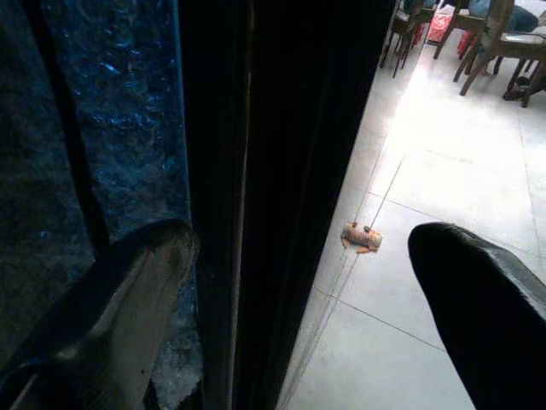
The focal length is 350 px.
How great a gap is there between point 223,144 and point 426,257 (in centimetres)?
7.6

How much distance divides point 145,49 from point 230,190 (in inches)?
2.24

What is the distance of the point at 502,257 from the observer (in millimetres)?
73

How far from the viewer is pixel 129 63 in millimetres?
114

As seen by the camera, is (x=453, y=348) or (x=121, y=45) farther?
(x=121, y=45)

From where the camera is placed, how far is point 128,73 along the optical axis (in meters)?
0.116

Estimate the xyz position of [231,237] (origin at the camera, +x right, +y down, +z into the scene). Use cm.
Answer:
(-1.7, 1.6, 15.2)

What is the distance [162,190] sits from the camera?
149 millimetres

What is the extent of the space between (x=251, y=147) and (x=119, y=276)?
0.072 meters

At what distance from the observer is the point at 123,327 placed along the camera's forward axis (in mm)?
61

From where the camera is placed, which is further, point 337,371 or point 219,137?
point 337,371

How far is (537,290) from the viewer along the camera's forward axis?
63 millimetres

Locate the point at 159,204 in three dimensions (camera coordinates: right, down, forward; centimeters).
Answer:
(-5.0, 0.1, 15.3)

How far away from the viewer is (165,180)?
5.72 inches

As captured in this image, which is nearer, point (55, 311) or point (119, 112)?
point (55, 311)

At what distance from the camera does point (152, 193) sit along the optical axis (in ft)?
0.490

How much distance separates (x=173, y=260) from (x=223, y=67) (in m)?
0.060
